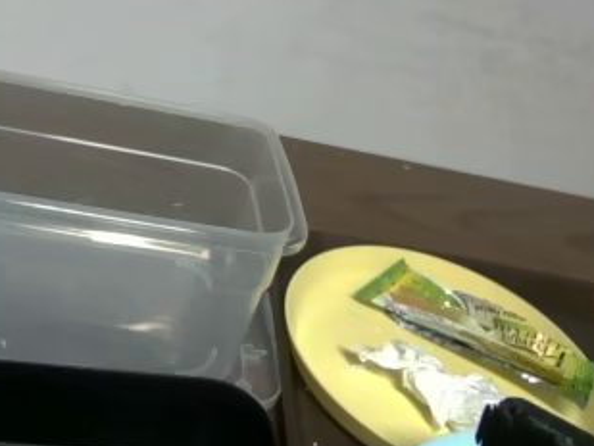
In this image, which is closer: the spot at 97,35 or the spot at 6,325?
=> Out of the spot at 97,35 and the spot at 6,325, closest to the camera is the spot at 6,325.
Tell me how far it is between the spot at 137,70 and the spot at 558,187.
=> A straight line from the spot at 137,70 to the spot at 558,187 would be 44.6 centimeters long.
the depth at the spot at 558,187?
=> The spot at 558,187 has a depth from the camera of 69.4 centimeters.
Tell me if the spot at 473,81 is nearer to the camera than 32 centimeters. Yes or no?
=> No.
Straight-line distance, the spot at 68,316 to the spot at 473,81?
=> The spot at 68,316 and the spot at 473,81 are 46.8 centimeters apart.
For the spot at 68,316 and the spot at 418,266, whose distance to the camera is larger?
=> Of the spot at 68,316 and the spot at 418,266, the more remote from the camera is the spot at 418,266.
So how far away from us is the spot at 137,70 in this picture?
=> From the viewpoint of this photo, the spot at 137,70 is 57.3 centimeters away.
